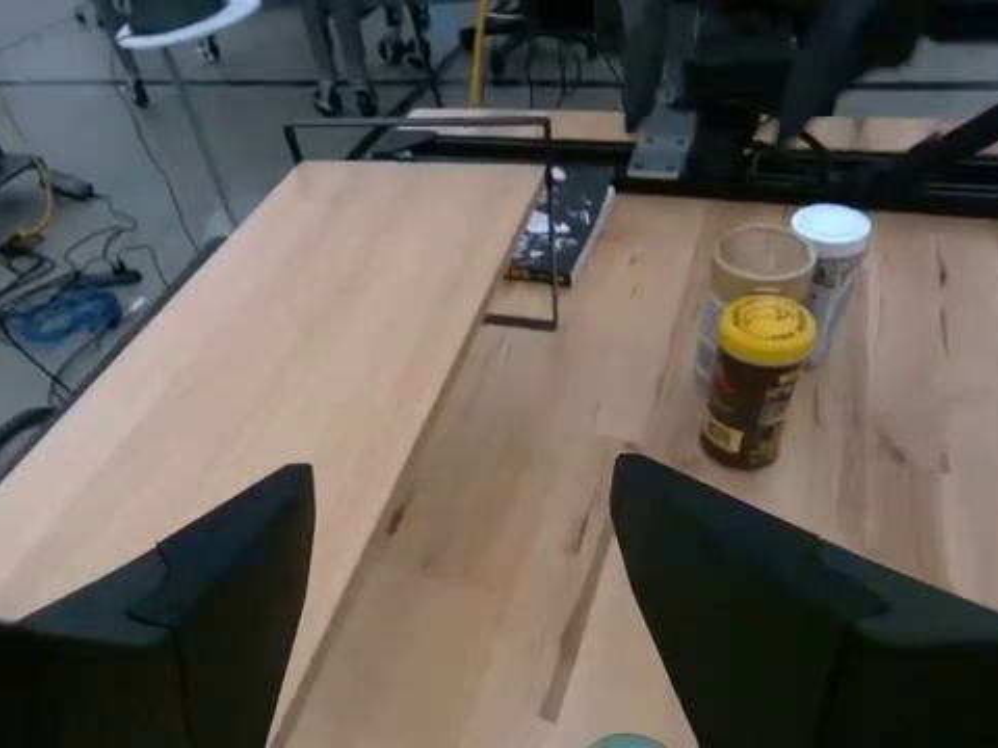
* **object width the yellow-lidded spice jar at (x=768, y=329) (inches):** 1.7
